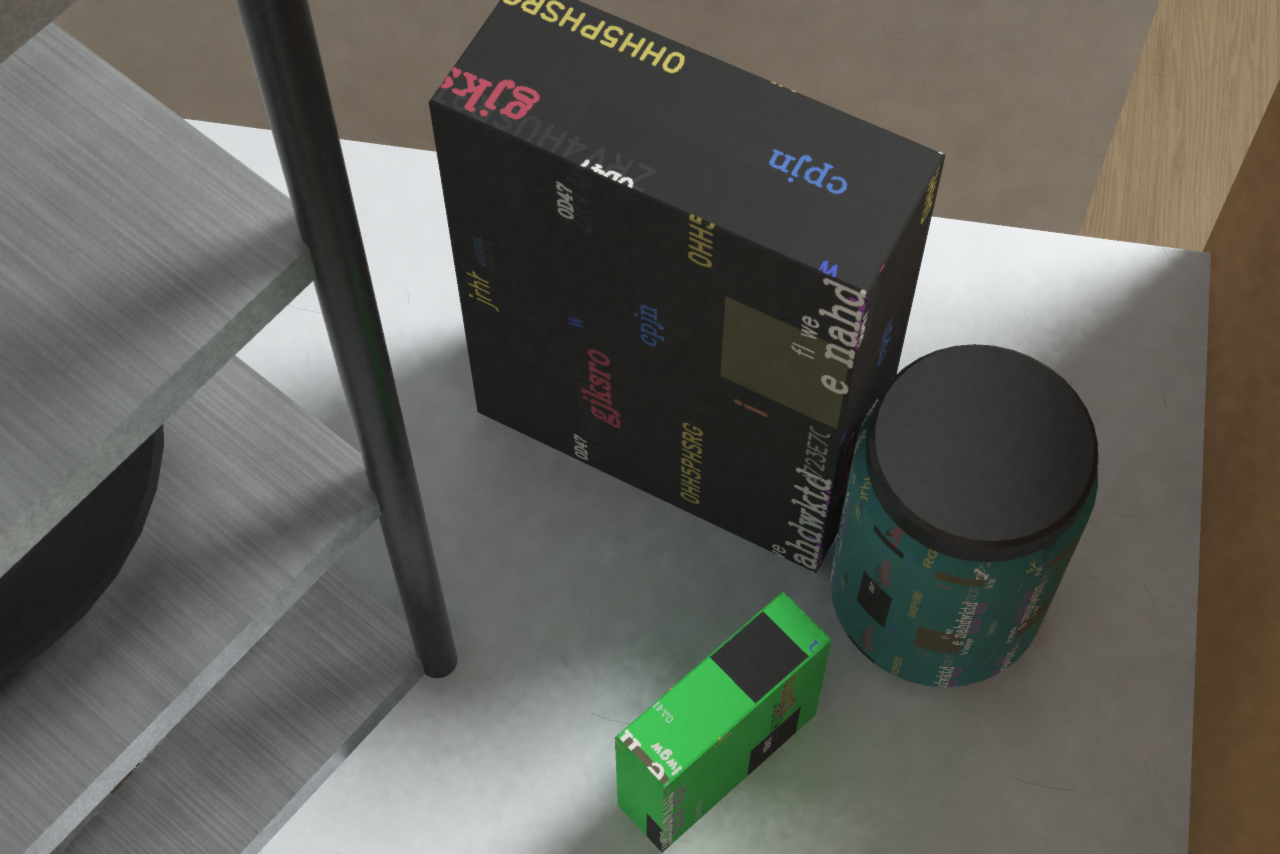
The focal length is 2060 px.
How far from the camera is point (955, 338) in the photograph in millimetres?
863

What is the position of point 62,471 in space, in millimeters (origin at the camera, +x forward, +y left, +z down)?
(494, 138, 11)

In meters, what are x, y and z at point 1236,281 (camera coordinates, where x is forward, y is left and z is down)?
(0.819, -0.237, -0.058)

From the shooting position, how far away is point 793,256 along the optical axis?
630 mm

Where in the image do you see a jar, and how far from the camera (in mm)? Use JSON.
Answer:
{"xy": [962, 513], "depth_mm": 682}

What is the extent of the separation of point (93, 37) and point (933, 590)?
3.218 feet

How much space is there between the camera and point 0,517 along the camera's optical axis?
48.8 centimetres

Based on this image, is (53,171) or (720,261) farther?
(720,261)

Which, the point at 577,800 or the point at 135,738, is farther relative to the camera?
the point at 577,800

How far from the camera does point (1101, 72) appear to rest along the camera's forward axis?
134.2 cm

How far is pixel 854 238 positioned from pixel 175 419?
22.5cm

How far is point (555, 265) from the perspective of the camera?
707 millimetres

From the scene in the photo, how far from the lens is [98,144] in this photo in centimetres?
53.7

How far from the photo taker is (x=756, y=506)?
2.588 ft

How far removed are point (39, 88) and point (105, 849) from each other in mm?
319

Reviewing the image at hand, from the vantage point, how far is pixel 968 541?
67.9cm

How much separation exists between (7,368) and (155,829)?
295mm

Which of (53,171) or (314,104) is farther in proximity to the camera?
(53,171)
